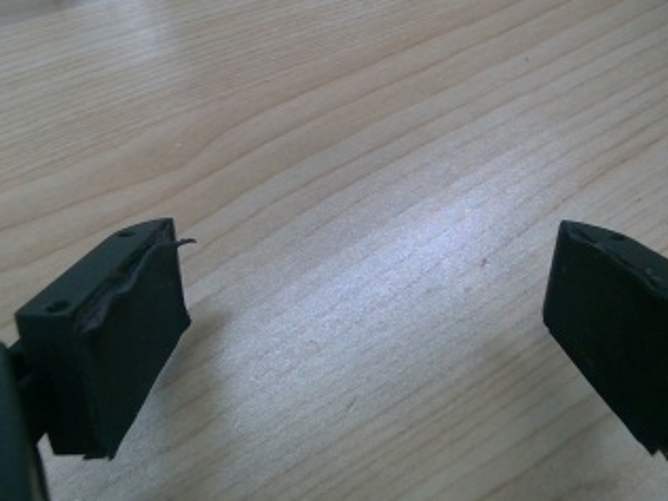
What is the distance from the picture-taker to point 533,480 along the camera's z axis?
0.325 feet

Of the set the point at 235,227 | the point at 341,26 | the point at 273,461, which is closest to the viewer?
the point at 273,461

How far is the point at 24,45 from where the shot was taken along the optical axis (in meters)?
0.154

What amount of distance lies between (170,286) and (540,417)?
87mm

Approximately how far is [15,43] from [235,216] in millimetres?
104

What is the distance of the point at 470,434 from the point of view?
10.3 centimetres

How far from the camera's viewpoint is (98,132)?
13.8 centimetres

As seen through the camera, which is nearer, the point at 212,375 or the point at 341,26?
the point at 212,375

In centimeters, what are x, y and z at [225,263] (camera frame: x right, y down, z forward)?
(-2.8, 0.3, 12.0)

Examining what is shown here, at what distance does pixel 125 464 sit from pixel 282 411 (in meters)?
0.035

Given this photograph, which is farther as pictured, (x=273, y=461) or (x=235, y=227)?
(x=235, y=227)

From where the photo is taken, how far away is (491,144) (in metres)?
0.142

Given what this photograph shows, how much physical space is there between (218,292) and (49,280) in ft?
0.140

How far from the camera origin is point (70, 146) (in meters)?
0.135

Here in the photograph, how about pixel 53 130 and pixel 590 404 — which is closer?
pixel 590 404

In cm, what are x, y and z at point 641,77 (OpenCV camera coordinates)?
(10.8, -6.1, 15.9)

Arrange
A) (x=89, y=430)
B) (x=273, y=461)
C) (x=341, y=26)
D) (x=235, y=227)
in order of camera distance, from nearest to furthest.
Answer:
(x=89, y=430) → (x=273, y=461) → (x=235, y=227) → (x=341, y=26)

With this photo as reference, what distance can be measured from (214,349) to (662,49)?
0.614 feet

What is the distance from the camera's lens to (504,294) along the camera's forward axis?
0.119 meters

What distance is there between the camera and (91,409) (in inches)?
2.65

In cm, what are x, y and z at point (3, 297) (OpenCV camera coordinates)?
(-8.2, 1.2, 11.3)

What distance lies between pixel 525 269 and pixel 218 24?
0.433 feet

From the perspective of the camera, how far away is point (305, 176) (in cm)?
13.4
